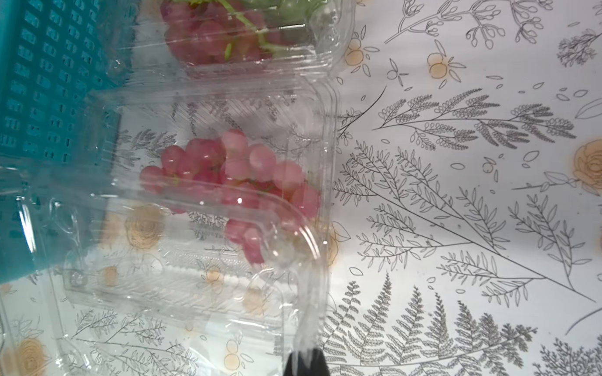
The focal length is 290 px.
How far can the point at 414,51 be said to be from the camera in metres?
0.204

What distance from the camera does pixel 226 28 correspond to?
19.9cm

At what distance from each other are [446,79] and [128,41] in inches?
10.88

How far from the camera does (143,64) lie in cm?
27.5

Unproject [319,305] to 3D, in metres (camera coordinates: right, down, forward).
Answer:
(0.013, 0.075, 0.196)

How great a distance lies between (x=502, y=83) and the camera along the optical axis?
186mm

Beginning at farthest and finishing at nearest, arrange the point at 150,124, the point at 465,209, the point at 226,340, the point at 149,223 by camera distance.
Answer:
the point at 150,124
the point at 149,223
the point at 226,340
the point at 465,209

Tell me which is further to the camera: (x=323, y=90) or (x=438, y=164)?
(x=323, y=90)

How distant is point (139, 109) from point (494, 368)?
32.4 cm

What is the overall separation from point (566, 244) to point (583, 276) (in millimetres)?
18

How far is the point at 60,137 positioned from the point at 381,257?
24.4cm

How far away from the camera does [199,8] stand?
0.660ft

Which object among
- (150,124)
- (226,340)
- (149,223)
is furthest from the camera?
(150,124)

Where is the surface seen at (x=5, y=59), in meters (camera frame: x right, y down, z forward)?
(-0.171, -0.069, 0.173)

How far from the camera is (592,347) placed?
153 mm

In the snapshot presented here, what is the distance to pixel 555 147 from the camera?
173 mm

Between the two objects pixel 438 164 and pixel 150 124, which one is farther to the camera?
pixel 150 124

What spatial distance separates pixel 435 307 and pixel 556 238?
76 mm

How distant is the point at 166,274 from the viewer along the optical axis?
0.233 metres

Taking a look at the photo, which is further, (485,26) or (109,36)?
(109,36)

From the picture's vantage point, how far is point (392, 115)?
0.664 feet

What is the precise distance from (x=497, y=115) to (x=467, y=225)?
6.7 cm

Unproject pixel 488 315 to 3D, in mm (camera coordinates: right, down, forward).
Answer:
(110, 70, 169)
